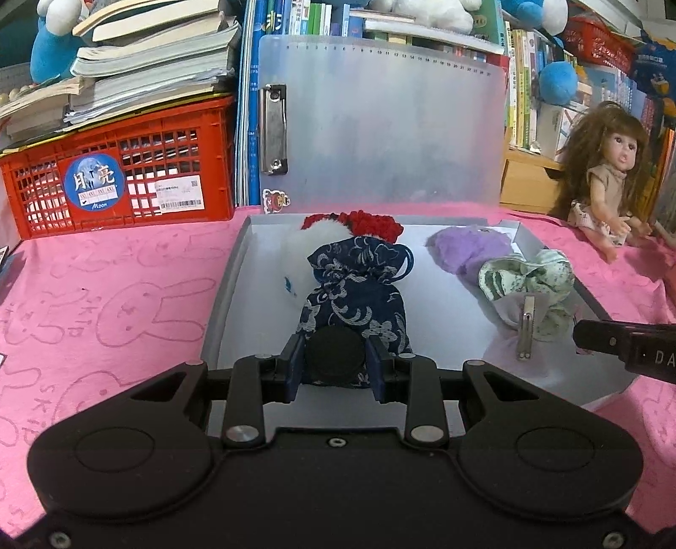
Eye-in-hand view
Depth to the surface at column 409, row 57, please. Report lengths in centimeters. A rough figure will do. Number only. Answer: 30
Say how far the surface at column 203, row 517 is from the surface at column 115, row 153. Report lengths in centimeters. A rough figure will do. Number only. Answer: 39
Depth estimate for the surface at column 115, row 153, please. Report lengths in centimeters. A rough figure will do. Number only. Answer: 29
Where along the depth axis is the surface at column 465, row 246, counting from the camera? Report lengths in centimeters. A rough figure will do. Number only. Answer: 28
